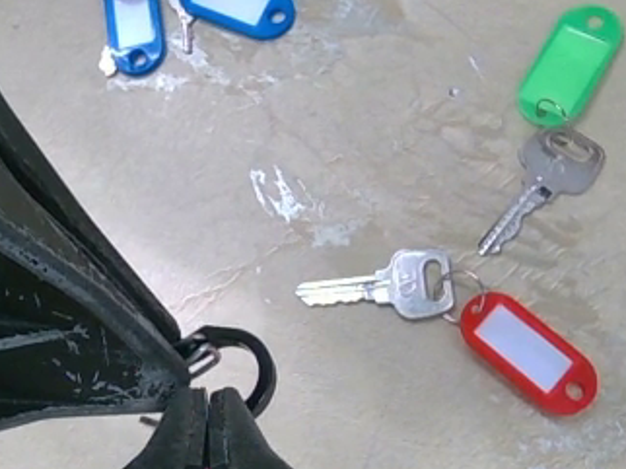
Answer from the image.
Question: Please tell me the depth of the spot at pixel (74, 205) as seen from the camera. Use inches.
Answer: 5.3 in

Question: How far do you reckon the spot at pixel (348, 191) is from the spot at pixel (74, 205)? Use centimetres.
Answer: 15.8 cm

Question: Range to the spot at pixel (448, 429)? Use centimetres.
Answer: 25.4 cm

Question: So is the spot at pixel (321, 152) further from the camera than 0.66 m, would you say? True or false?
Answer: false

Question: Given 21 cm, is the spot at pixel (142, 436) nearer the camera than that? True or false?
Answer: false

